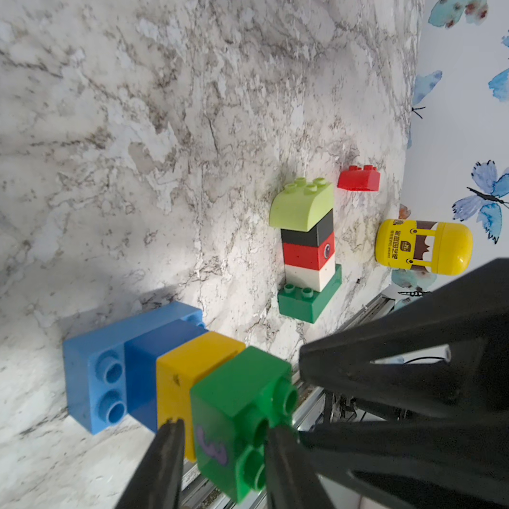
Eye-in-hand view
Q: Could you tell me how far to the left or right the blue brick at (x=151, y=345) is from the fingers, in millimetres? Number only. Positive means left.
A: +27
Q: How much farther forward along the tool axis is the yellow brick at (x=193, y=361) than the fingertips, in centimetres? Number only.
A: 2.3
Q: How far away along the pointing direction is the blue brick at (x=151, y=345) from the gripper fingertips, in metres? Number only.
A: 0.036
